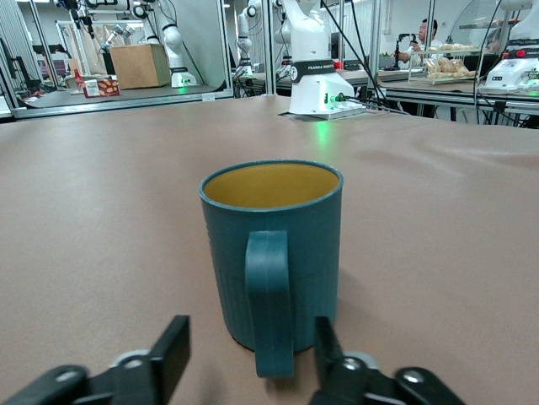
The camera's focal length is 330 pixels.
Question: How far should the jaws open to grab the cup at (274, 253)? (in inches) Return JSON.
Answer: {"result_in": 2.8}

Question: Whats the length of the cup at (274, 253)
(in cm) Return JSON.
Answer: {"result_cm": 13.0}

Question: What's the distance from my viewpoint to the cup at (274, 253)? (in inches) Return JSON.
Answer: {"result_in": 5.6}

